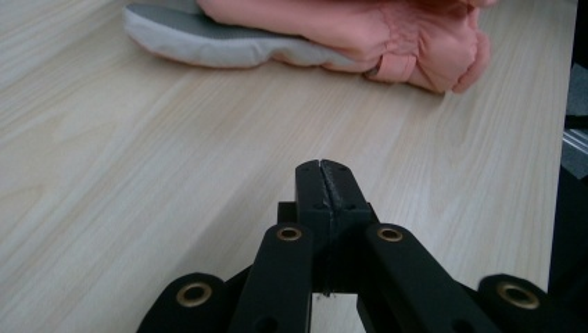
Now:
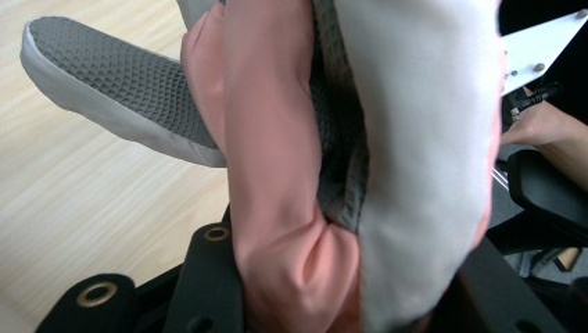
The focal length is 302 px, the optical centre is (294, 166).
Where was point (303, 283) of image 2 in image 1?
moved
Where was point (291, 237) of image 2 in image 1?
moved
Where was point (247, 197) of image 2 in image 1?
moved
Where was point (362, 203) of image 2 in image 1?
moved
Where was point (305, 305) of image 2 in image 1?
moved
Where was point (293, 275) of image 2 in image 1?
moved
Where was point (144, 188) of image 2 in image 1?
out of view
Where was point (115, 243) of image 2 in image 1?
out of view
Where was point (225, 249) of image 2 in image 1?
on the gripper
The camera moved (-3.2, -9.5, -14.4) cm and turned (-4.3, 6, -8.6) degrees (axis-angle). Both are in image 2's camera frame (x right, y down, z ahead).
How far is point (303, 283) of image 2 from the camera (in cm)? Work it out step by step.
Match in image 1: it moved, so can't triangulate
Depth by eye: about 5.9 cm
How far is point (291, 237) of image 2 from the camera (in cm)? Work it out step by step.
Match in image 1: it moved, so can't triangulate
Depth by eye: about 6.1 cm
